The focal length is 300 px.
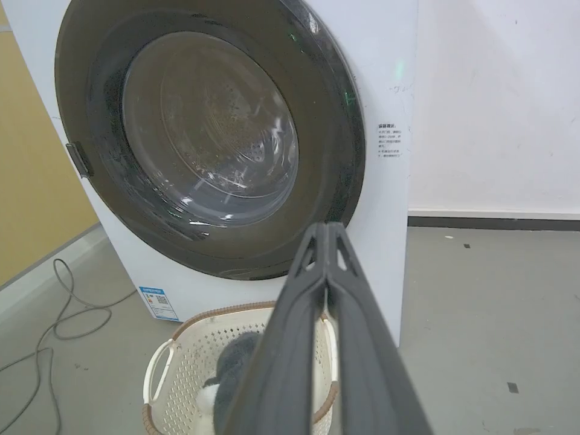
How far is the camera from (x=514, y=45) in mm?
665

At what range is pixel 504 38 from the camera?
66.5 centimetres

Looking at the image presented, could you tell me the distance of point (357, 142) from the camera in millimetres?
358

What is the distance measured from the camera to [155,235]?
57.2cm

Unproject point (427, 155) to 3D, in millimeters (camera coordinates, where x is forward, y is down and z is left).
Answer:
(861, -189, -417)

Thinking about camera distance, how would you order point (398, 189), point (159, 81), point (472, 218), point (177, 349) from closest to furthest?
point (398, 189), point (159, 81), point (177, 349), point (472, 218)

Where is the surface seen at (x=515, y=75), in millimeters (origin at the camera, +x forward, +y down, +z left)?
(695, -370, -581)

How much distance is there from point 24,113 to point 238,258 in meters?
0.95

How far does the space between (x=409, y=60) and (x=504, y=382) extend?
0.61m

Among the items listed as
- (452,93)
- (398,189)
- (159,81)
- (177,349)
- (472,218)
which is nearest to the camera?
(398,189)

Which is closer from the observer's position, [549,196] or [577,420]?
[577,420]

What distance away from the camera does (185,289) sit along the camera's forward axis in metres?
0.69

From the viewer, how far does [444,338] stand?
62.9 cm

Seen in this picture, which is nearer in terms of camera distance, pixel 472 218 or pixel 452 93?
pixel 452 93

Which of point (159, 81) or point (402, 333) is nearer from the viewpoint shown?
point (159, 81)

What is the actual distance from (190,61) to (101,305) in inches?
31.59

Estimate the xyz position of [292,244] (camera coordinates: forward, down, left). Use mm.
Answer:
(486, 45, -5)

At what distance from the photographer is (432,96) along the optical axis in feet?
2.56

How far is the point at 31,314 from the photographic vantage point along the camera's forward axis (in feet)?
3.10

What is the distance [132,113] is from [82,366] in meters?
0.62

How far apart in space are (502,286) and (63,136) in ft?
3.35

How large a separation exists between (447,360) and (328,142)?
52.7 centimetres

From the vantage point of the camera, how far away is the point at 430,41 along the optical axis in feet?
2.35
